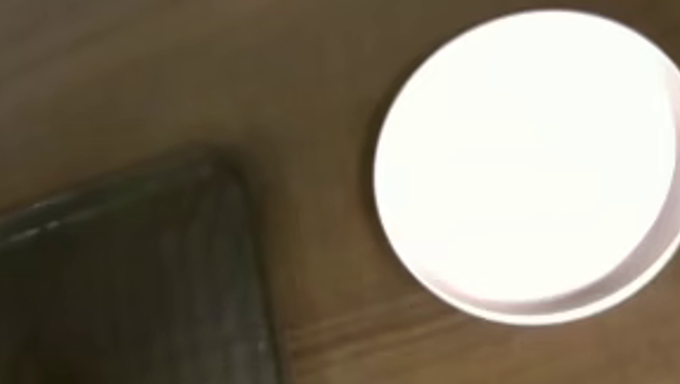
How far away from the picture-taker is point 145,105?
57.7cm

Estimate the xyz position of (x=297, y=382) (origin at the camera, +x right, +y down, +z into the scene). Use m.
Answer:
(-0.024, 0.113, 0.459)

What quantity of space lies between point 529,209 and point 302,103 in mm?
177

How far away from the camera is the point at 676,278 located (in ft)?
1.315

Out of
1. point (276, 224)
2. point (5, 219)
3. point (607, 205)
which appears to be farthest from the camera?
point (5, 219)

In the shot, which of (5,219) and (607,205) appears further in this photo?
(5,219)

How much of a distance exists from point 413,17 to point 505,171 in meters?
0.136

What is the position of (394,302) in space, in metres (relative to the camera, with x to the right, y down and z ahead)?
(0.033, 0.065, 0.455)

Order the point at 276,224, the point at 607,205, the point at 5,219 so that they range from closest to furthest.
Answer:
1. the point at 607,205
2. the point at 276,224
3. the point at 5,219

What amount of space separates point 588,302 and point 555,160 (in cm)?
9.1

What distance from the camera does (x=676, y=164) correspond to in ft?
1.377

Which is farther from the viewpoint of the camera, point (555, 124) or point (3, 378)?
point (3, 378)

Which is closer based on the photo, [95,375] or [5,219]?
[95,375]

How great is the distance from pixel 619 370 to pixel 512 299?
0.227 feet

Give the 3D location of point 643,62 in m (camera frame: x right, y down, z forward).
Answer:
(0.176, -0.075, 0.430)

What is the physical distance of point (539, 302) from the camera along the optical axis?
0.418 m

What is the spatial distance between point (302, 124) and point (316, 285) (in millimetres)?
113

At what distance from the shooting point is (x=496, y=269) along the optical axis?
1.420ft

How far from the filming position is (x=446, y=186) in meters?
0.463

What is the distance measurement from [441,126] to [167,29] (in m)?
0.240

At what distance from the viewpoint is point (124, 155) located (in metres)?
0.567

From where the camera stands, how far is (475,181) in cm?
45.8

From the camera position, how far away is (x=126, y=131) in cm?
57.4
